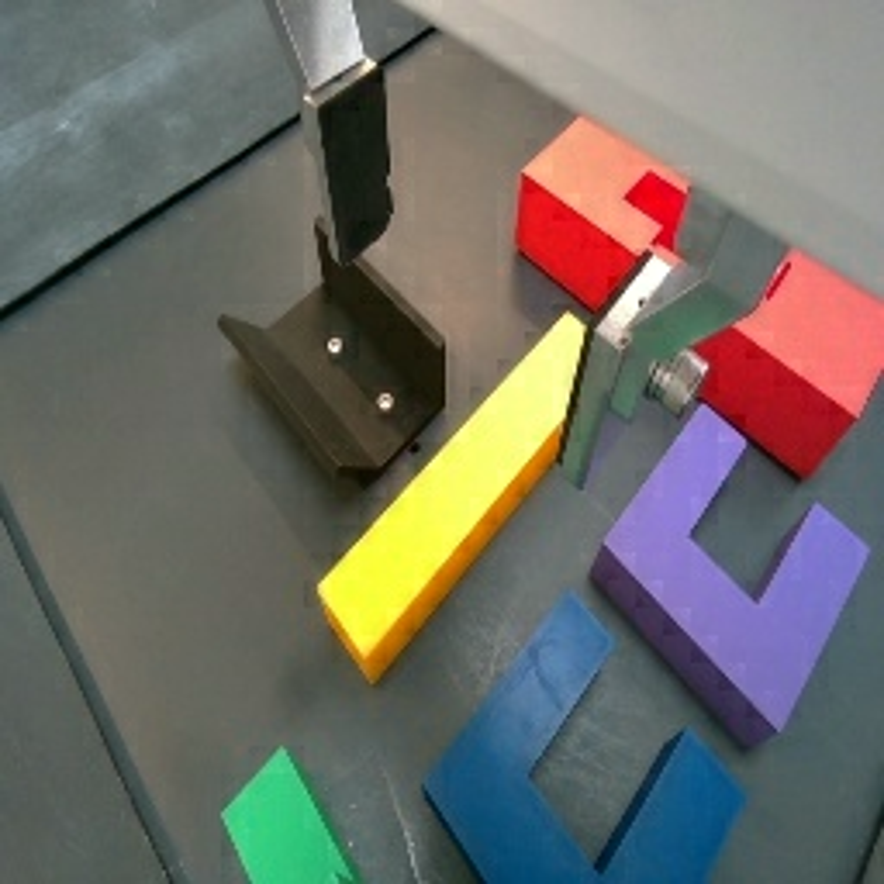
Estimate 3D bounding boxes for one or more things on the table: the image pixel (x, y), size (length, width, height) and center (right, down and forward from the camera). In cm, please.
- purple U-shaped block: [751, 661]; [10.2, 9.9, 3.0]; [15.1, 5.1, 29.3] cm
- yellow rectangular block: [388, 585]; [19.7, 4.0, 3.7]; [2.1, 2.0, 30.7] cm
- black metal bracket: [353, 367]; [12.4, 8.7, 4.6]; [-7.1, -4.0, 34.0] cm

